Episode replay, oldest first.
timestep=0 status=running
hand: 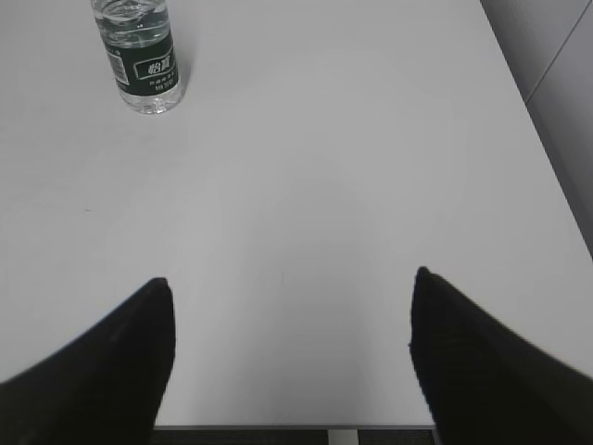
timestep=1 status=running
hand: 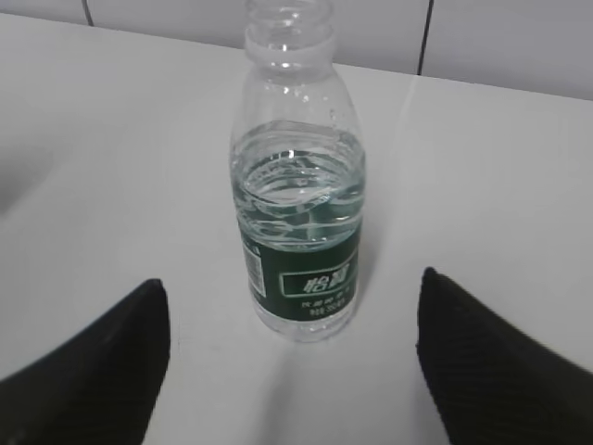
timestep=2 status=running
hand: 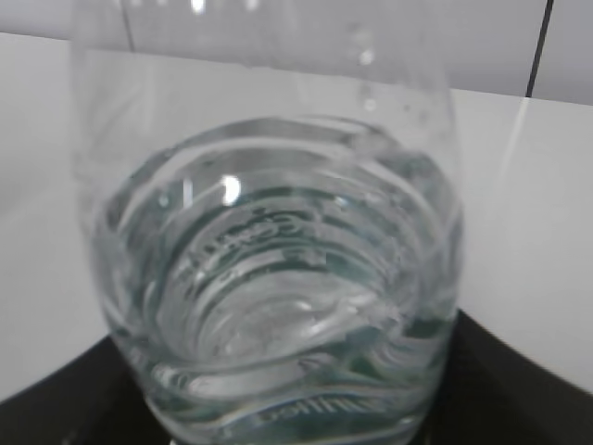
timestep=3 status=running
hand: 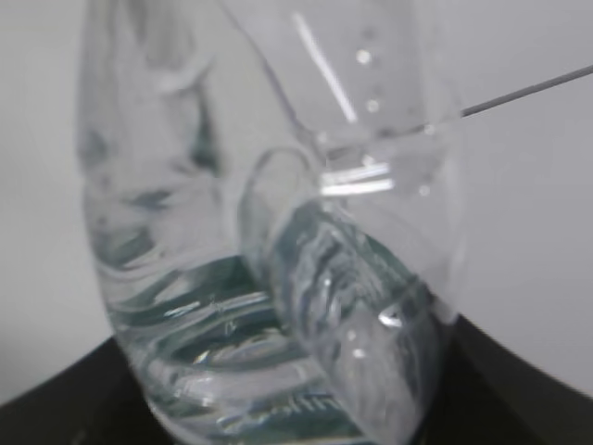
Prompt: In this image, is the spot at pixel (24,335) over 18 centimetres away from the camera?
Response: yes

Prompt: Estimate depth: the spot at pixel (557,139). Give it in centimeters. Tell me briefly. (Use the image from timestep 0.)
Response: 50.9 centimetres, roughly.

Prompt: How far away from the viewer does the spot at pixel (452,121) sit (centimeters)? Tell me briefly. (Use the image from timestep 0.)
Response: About 47.8 centimetres.

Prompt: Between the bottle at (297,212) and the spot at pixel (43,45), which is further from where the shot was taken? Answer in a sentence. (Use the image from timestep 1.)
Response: The spot at pixel (43,45) is the more distant one.

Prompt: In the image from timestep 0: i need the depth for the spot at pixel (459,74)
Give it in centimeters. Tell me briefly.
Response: Close to 52.5 centimetres.

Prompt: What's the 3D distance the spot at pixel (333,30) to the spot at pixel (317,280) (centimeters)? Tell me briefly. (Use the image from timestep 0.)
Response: ~33.7 centimetres

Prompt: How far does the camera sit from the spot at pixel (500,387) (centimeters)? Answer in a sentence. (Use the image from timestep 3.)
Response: The depth is 7.0 centimetres.

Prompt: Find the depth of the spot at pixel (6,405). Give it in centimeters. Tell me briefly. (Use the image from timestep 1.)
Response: Somewhere near 6.7 centimetres.

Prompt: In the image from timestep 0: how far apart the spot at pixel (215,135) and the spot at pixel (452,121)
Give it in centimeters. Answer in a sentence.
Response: I'd say 24.6 centimetres.

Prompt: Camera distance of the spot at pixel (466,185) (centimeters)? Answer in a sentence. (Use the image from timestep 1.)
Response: Its depth is about 34.3 centimetres.

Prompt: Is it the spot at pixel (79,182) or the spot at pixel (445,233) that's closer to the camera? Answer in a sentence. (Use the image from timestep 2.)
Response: The spot at pixel (445,233) sits closer.

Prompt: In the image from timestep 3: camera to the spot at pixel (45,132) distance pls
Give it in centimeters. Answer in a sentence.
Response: The depth is 29.8 centimetres.

